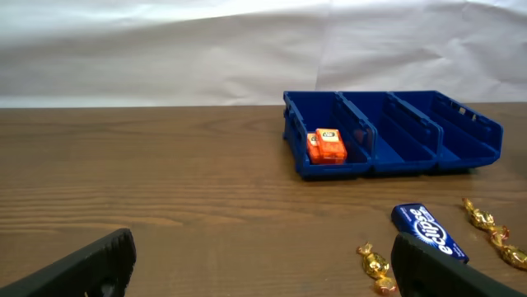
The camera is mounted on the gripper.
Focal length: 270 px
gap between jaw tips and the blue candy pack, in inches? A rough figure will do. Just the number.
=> 11
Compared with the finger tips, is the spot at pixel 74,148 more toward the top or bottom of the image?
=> Top.
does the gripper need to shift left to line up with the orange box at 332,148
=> No.
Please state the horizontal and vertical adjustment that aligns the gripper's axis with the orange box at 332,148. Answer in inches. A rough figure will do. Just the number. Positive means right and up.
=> 4, -4
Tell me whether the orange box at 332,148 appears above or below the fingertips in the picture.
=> Above.
